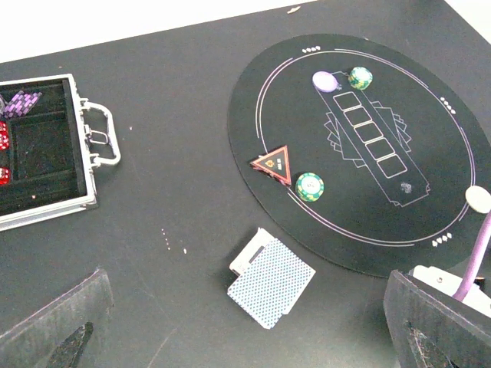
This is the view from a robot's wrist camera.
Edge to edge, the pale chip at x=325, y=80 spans 4.8 centimetres.
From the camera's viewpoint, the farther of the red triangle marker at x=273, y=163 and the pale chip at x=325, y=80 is the pale chip.
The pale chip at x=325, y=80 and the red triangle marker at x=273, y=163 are 21.8 centimetres apart.
